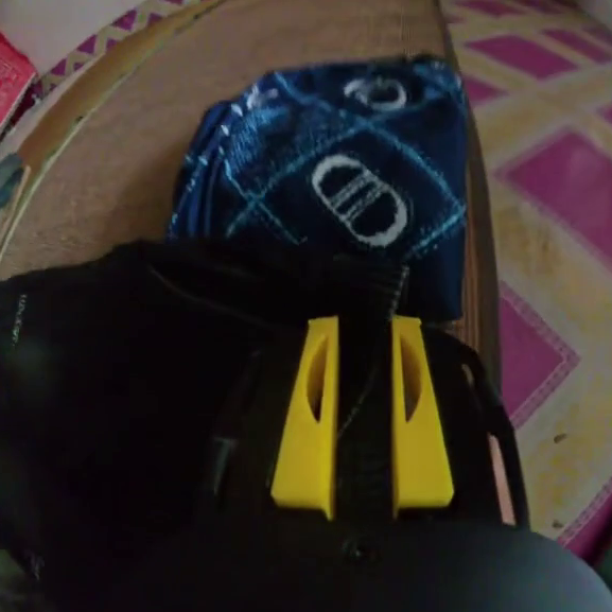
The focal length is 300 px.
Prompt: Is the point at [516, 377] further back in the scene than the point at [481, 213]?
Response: No.

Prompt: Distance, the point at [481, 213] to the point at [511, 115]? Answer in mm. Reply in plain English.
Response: I'd say 188 millimeters.

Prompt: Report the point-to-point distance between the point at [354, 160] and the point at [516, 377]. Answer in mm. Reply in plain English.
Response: Roughly 203 millimeters.

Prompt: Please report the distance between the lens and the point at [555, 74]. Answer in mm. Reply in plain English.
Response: I'd estimate 289 millimeters.

